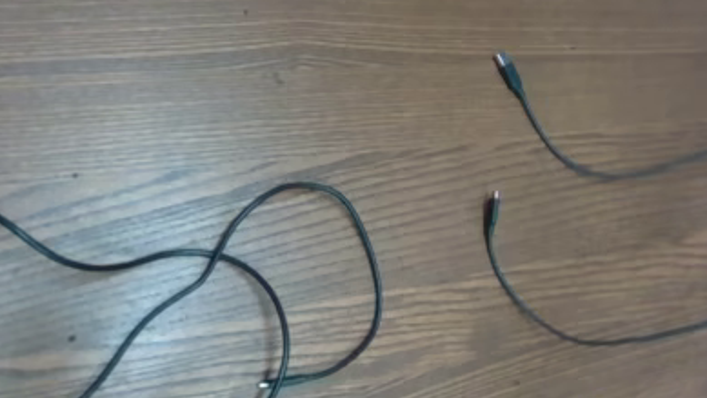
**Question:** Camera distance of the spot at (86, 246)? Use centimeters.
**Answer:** 40.8cm

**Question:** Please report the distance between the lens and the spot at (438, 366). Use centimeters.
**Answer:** 50.7cm

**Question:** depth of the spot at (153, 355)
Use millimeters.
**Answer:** 411mm

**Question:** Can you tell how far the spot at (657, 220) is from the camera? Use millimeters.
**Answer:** 654mm

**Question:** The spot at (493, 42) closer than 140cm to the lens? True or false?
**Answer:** true

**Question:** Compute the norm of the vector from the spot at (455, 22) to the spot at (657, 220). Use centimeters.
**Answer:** 29.8cm

